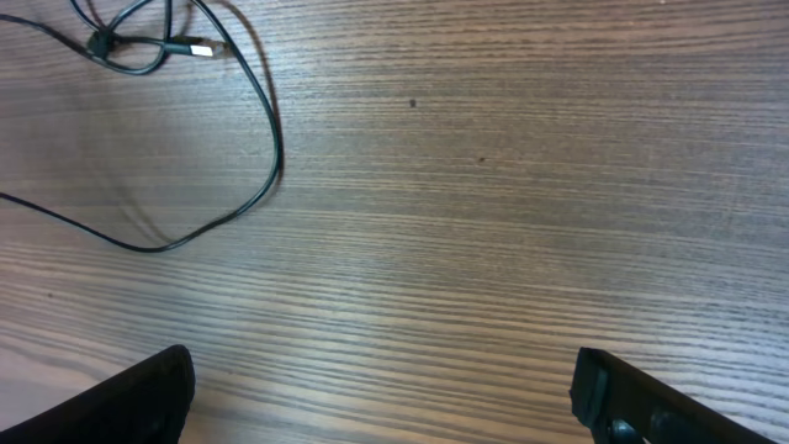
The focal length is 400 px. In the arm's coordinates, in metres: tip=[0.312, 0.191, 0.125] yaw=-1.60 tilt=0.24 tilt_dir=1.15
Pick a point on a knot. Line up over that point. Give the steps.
Knot: at (102, 41)
Where the gripper would land: (447, 205)
Error right in the image ≈ -0.206 m
Error up in the image ≈ 0.087 m
Image right, in the arm's axes = (cos(yaw), sin(yaw)) = (cos(-1.60), sin(-1.60)) = (-0.029, -1.000)
Image up, in the arm's axes = (-sin(yaw), cos(yaw)) = (1.000, -0.029)
Move = error right * image right + error up * image up = -0.206 * (-0.029, -1.000) + 0.087 * (1.000, -0.029) = (0.093, 0.203) m
Target = tip + move = (0.312, 0.191) + (0.093, 0.203) = (0.405, 0.394) m
Distance to move = sqrt(0.093^2 + 0.203^2) = 0.223 m
Already lined up (within 0.02 m)? 0.223 >= 0.02, so no
